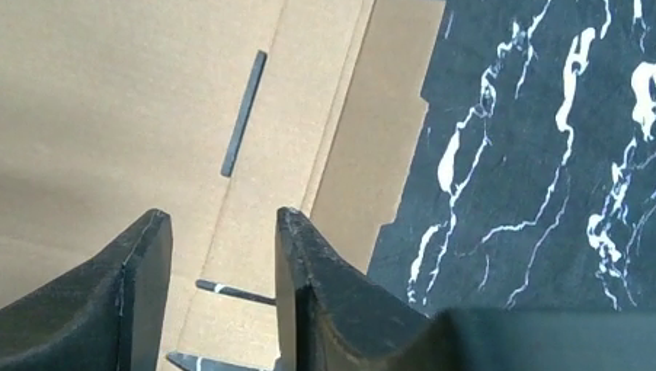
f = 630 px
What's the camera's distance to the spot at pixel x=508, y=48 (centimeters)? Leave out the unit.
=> 29.7
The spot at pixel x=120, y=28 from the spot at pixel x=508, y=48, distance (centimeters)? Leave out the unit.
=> 17.7
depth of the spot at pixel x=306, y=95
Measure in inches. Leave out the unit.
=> 9.9
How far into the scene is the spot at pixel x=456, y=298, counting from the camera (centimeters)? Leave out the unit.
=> 30.0
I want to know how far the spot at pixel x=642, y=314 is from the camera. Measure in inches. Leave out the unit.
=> 1.4
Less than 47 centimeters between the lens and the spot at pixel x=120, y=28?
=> Yes
